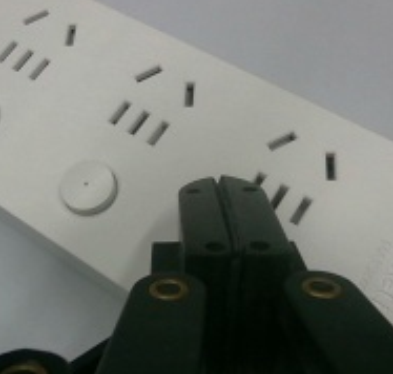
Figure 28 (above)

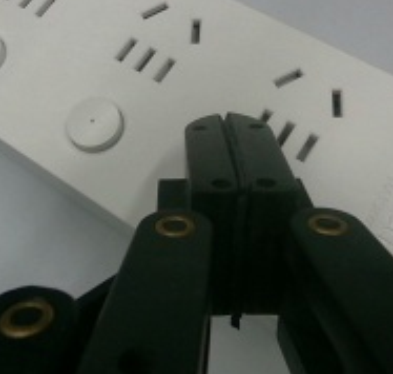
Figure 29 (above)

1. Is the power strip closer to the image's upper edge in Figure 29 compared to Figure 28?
Yes.
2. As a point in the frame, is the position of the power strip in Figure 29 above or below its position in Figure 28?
Above.
